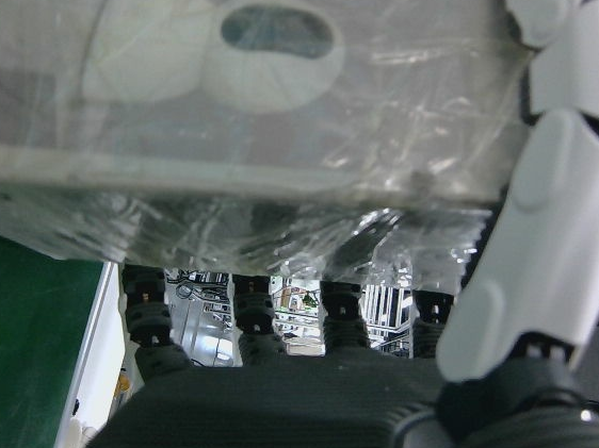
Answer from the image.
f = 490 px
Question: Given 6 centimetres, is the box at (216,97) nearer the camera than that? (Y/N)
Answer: N.

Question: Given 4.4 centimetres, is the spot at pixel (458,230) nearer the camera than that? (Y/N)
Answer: N.

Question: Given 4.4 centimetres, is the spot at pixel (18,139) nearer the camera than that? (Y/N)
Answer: N.

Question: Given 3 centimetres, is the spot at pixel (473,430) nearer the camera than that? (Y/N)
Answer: N.

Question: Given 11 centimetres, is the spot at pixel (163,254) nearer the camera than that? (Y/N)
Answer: N.

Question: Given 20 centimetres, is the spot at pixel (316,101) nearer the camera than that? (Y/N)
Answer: Y.

